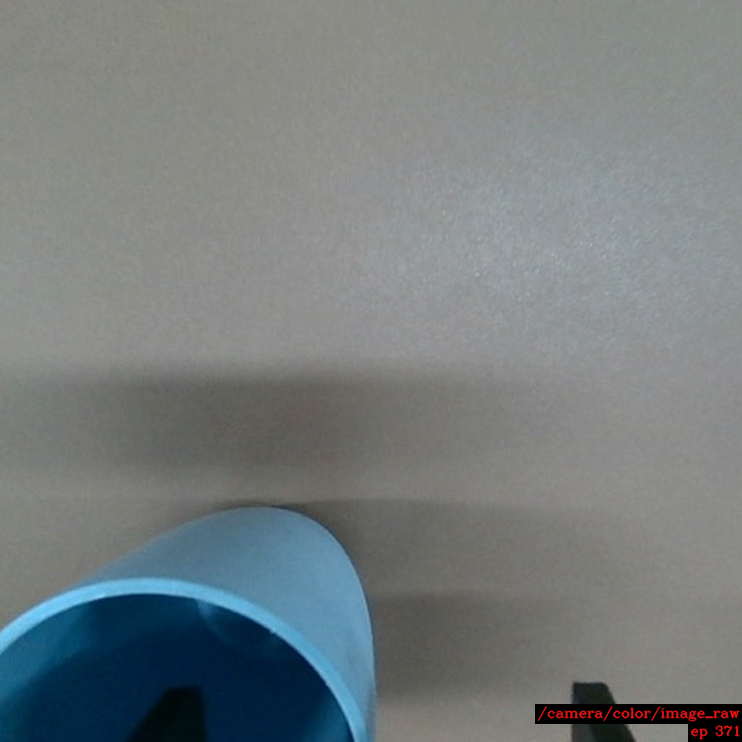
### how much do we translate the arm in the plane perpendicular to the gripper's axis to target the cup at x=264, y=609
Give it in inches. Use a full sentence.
The gripper is lined up with the cup at x=264, y=609 once it moves 0.8 in left and 1.4 in up.

